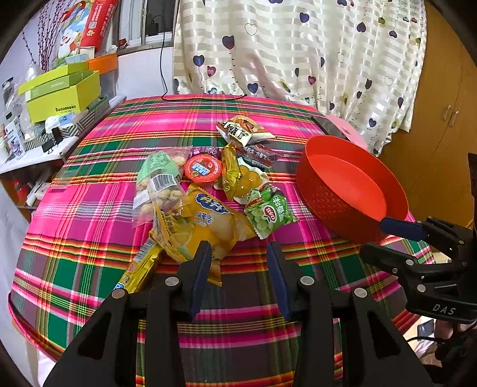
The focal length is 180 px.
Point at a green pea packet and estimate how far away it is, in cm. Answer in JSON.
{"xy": [270, 211], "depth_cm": 19.4}
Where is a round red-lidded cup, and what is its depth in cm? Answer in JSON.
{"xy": [203, 169], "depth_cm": 22.1}
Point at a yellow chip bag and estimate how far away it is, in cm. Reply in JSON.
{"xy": [212, 225], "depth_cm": 15.4}
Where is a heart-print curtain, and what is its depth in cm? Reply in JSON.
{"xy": [298, 51], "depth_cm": 53.4}
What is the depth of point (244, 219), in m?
0.198
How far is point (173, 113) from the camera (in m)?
0.436
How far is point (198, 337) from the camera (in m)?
0.129
